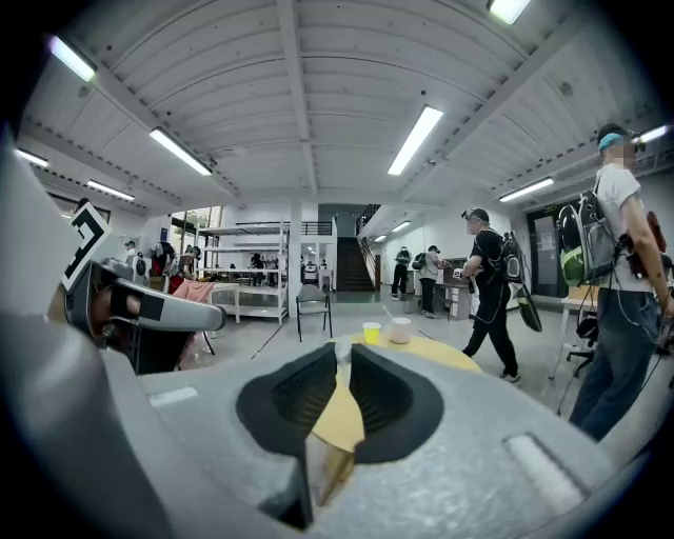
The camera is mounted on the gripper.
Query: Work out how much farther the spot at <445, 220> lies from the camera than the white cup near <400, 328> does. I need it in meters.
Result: 3.16
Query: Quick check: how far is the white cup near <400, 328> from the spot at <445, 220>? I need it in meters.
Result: 4.38
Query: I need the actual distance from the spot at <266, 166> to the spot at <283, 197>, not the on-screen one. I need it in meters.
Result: 0.95
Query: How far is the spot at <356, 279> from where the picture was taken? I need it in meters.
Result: 5.30
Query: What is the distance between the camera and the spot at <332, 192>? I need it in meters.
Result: 3.66
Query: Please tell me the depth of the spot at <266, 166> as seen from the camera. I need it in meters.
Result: 2.68
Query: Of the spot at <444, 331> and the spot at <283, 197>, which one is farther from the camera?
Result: spot at <283, 197>
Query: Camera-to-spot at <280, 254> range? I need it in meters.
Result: 2.97
